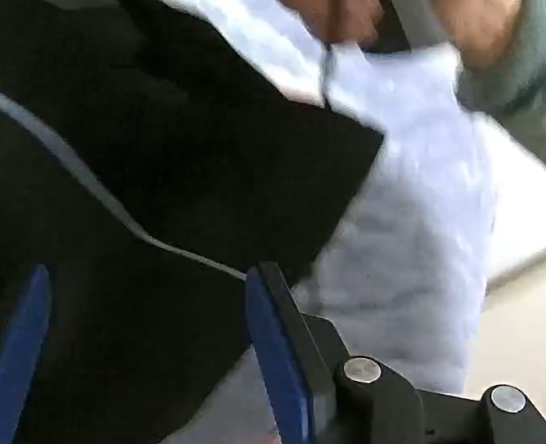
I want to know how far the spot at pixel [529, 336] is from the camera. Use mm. around 909mm
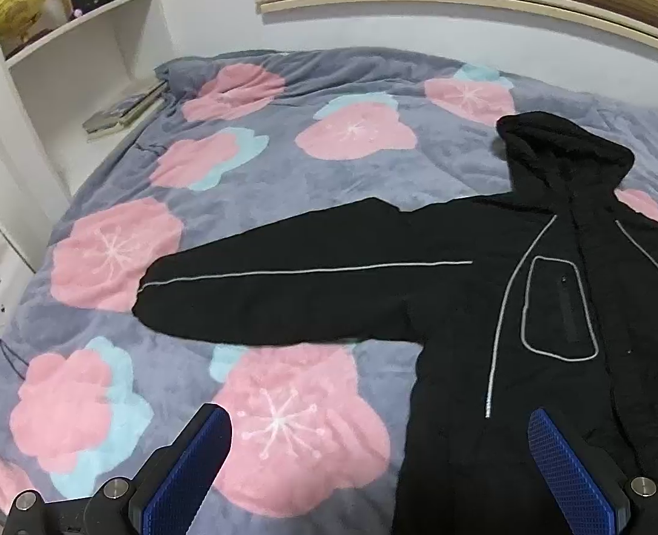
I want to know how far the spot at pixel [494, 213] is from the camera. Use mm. around 539mm
